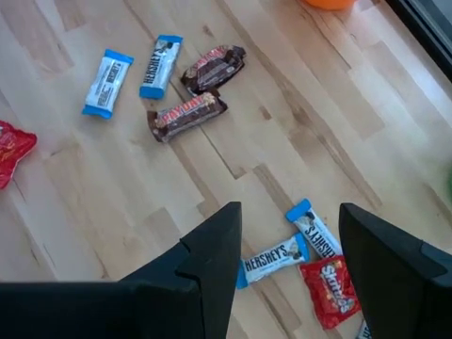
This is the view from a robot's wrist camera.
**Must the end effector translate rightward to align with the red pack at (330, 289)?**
yep

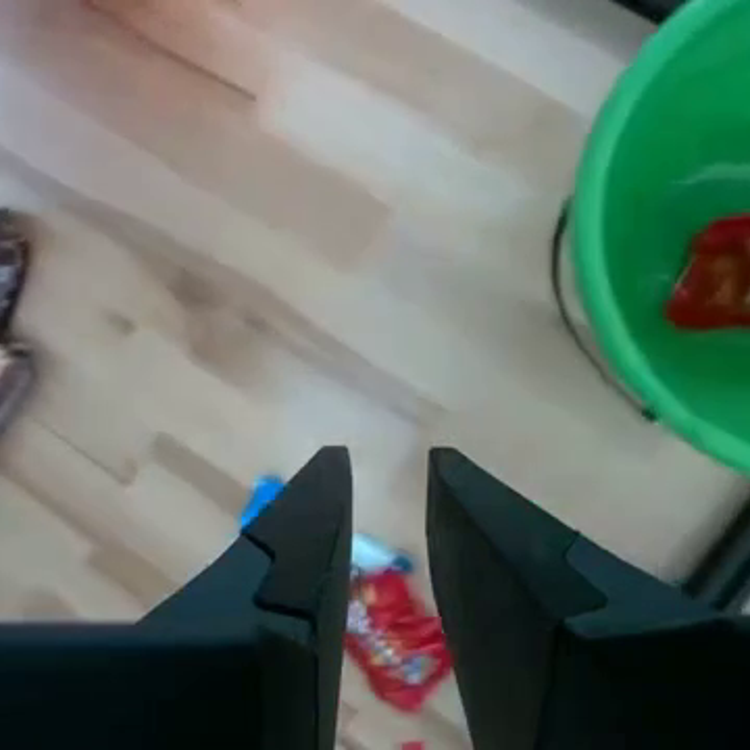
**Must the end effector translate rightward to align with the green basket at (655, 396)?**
yep

